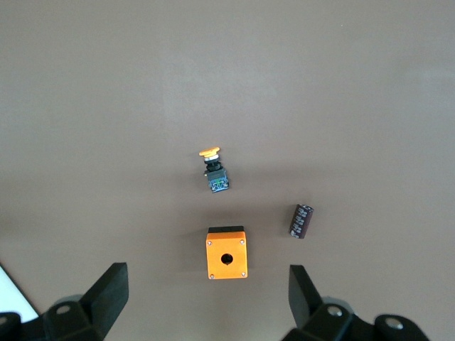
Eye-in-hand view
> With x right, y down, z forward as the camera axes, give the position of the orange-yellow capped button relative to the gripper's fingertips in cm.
(-1.6, -6.0, 34.2)
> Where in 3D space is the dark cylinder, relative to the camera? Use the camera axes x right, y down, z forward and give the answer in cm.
(13.9, 9.4, 52.2)
